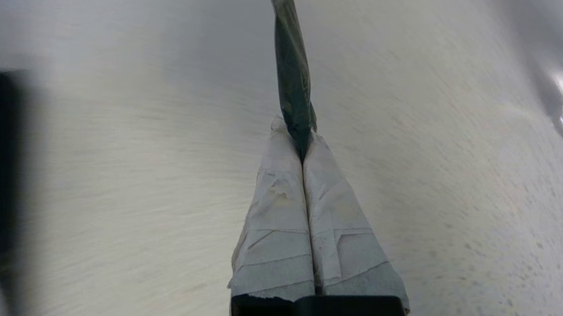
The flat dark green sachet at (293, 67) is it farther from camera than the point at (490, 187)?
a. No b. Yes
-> a.
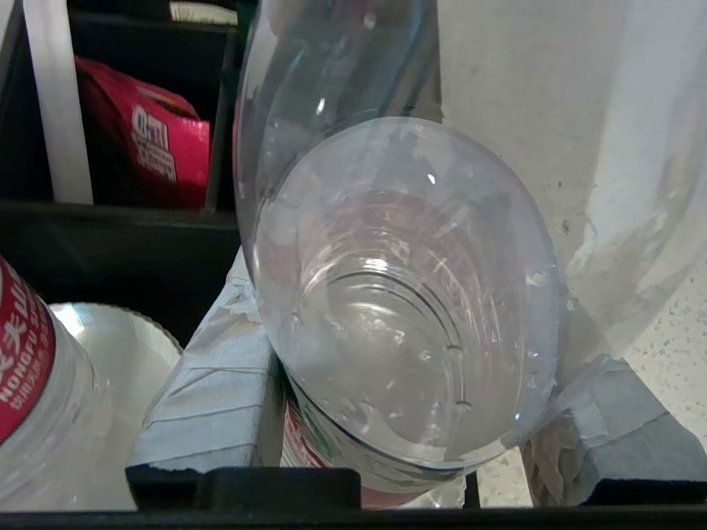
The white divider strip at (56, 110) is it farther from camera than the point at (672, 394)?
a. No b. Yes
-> a.
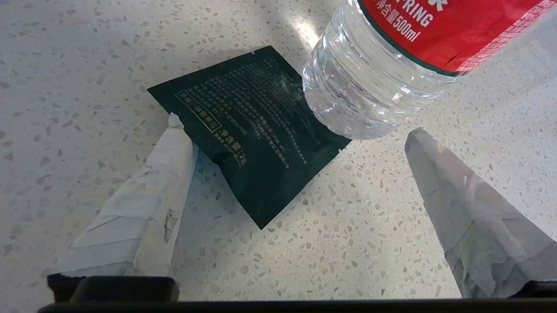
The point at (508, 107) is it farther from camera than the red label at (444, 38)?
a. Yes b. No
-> a.
